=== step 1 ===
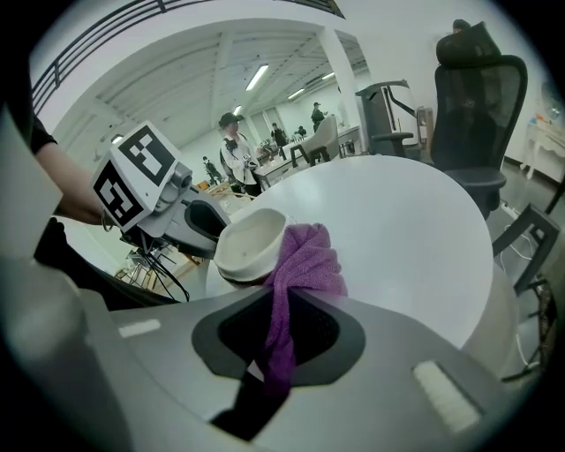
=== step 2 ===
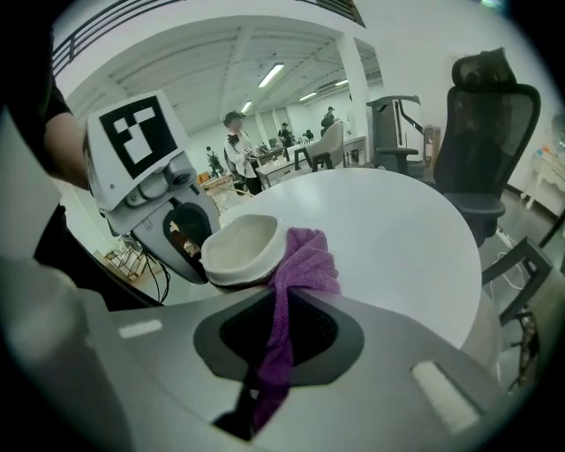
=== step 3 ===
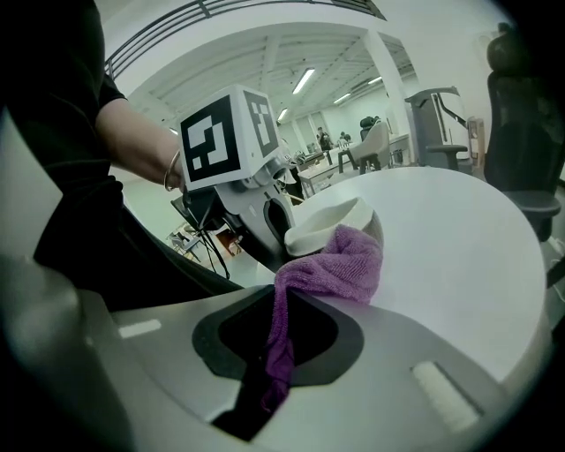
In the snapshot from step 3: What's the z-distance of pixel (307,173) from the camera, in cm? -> 164.5 cm
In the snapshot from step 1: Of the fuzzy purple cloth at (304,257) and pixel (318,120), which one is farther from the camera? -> pixel (318,120)
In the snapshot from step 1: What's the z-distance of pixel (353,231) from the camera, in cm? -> 18.4 cm
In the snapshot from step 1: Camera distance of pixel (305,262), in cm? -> 10.7 cm
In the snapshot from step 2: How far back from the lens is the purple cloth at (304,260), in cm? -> 10.8 cm
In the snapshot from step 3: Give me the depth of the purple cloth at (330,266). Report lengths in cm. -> 9.7 cm
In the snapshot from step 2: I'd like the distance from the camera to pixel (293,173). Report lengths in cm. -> 125.0 cm
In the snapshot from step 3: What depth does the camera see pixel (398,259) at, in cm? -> 14.1 cm
